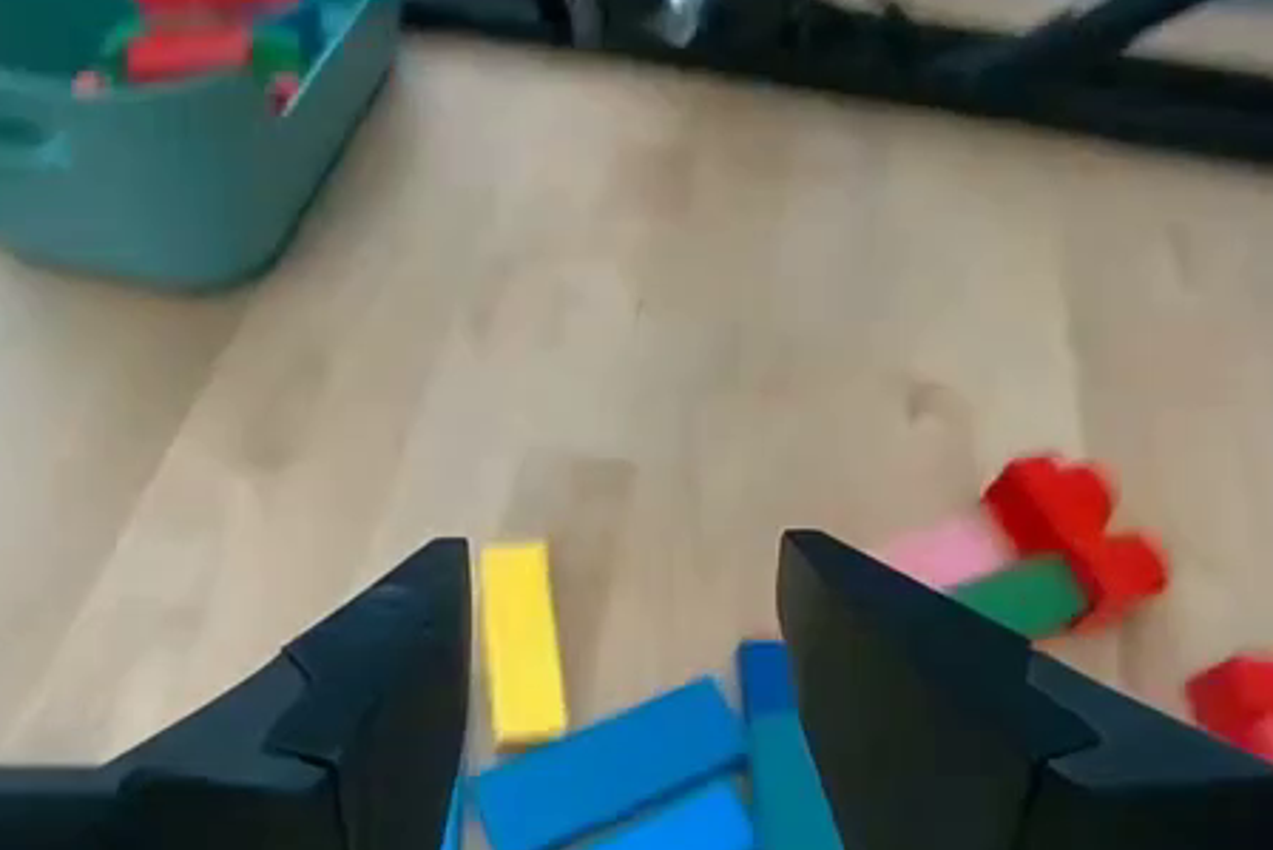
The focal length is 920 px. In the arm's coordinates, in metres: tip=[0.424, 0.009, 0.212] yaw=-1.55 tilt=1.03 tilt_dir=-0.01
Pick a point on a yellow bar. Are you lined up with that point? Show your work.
Yellow bar: at (521, 635)
Spot straight below the gripper: below the picture
Gap right in the picture ≈ -0.006 m
Gap up in the picture ≈ 0.094 m
Picture right, in the arm's axes = (cos(yaw), sin(yaw)) = (cos(-1.55), sin(-1.55)) = (0.021, -1.000)
Picture up, in the arm's axes = (-sin(yaw), cos(yaw)) = (1.000, 0.021)
Move = gap right * picture right + gap up * picture up = -0.006 * (0.021, -1.000) + 0.094 * (1.000, 0.021) = (0.094, 0.008) m
Goal = tip + move = (0.424, 0.009) + (0.094, 0.008) = (0.518, 0.017) m
Distance to move = sqrt(0.094^2 + 0.008^2) = 0.094 m
Lined up (within 0.02 m)? 0.094 >= 0.02, so no
